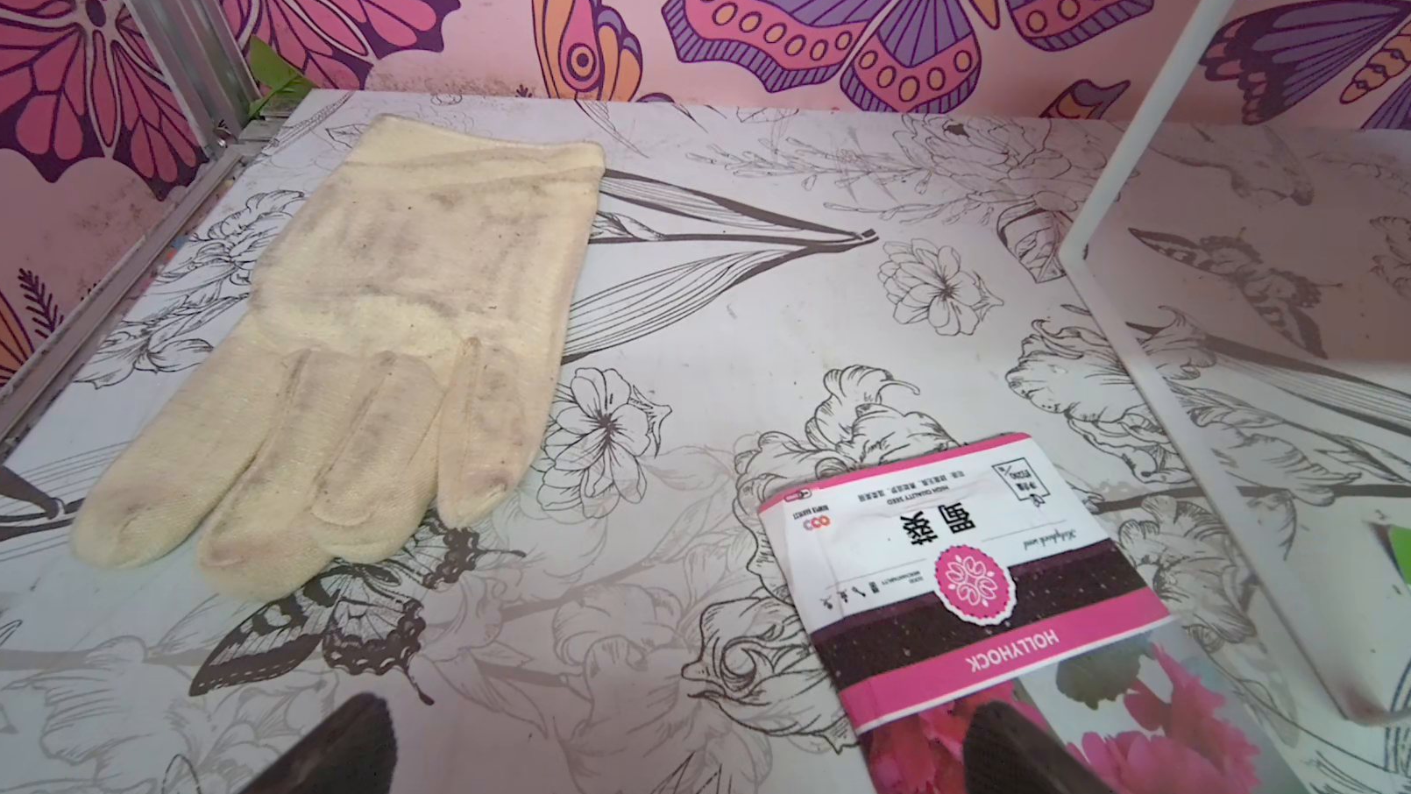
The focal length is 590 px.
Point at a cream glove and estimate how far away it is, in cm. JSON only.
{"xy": [373, 391], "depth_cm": 21.2}
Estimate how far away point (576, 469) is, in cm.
21.0
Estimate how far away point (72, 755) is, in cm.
15.0
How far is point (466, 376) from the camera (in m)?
0.219
